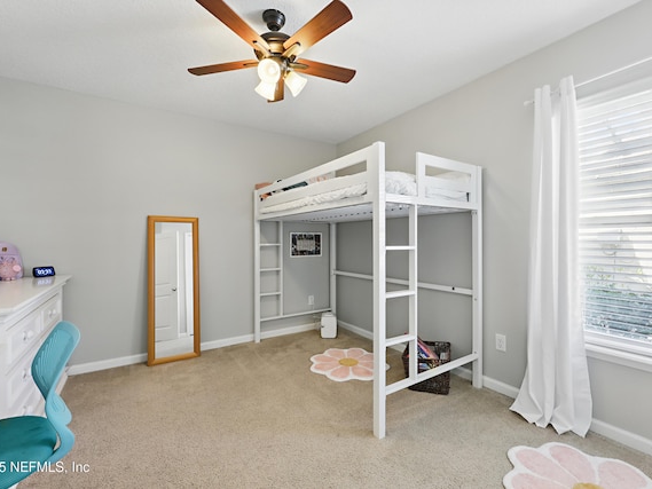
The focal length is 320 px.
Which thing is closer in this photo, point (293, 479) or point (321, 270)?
point (293, 479)

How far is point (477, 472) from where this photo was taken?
1.55m

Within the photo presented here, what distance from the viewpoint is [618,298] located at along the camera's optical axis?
182cm

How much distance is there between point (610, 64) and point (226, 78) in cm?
250

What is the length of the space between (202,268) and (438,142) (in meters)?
2.58

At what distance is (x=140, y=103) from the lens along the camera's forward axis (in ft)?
9.81

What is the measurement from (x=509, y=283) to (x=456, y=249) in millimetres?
502

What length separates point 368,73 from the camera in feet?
8.08

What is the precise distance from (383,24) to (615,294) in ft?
6.80

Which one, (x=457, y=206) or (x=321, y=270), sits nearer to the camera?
(x=457, y=206)

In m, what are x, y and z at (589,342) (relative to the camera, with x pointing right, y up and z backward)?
(1.57, -0.59, -1.90)

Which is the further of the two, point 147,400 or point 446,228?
point 446,228

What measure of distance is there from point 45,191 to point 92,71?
1.04 m

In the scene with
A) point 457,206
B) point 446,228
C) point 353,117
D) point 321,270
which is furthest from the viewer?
point 321,270

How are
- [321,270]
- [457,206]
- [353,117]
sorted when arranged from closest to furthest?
[457,206], [353,117], [321,270]

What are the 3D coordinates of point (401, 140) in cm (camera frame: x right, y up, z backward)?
(76, 104, -323)

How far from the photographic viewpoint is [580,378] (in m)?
1.85

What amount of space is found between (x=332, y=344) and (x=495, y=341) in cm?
164

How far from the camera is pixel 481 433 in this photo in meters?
1.86

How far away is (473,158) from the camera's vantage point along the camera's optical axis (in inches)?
99.4

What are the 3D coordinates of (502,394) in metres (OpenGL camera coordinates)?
(1.28, -1.08, -2.31)

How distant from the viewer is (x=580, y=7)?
1729 mm

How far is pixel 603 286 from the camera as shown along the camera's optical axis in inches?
74.0
